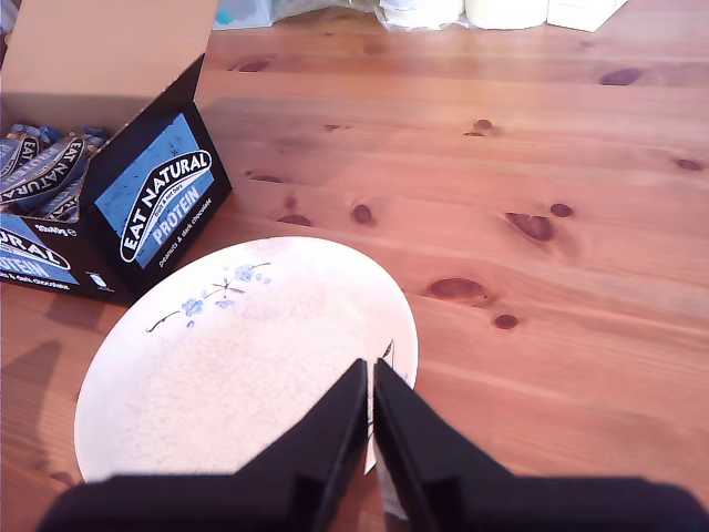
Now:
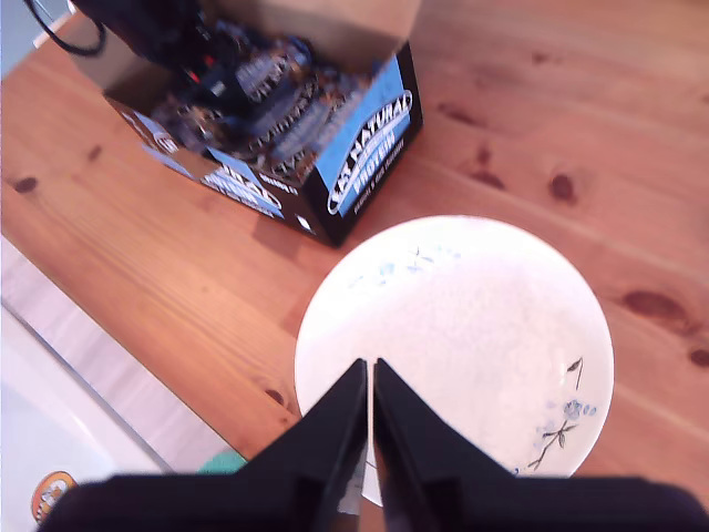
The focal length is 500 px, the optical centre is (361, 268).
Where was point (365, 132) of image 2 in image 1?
[157, 181]
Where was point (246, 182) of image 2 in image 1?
[28, 246]
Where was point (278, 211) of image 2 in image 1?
[69, 275]
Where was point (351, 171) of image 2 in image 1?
[146, 217]
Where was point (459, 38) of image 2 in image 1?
[261, 123]
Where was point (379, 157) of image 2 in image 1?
[182, 210]
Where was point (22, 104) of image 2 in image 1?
out of view
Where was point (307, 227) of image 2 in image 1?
[103, 286]
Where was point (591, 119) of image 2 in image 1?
[378, 161]
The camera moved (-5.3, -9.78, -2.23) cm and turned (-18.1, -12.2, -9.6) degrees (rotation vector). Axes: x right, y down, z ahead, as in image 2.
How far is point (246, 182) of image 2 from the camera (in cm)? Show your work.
Match in image 1: (28, 246)
Lens distortion: small
Corrected for the turn = (28, 246) rotated by (18.1, 12.2, 9.6) degrees = (166, 45)
Disparity in y = 45 - 182 = -137 px
Pixels from centre = 45 - 268 = -223 px
Depth = (focal length * move down - pixels from centre * move ahead) / disparity = (500 * (-9.78) - (-223) * (-2.23)) / (-137) = (-4890 - 497.29) / (-137) = -5387.29 / (-137) = 39.3 cm
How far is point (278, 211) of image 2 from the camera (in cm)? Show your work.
Match in image 1: (69, 275)
Lens distortion: small
Corrected for the turn = (69, 275) rotated by (18.1, 12.2, 9.6) degrees = (201, 80)
Disparity in y = 80 - 211 = -131 px
Pixels from centre = 80 - 268 = -188 px
Depth = (focal length * move down - pixels from centre * move ahead) / disparity = (500 * (-9.78) - (-188) * (-2.23)) / (-131) = (-4890 - 419.24) / (-131) = -5309.24 / (-131) = 40.5 cm
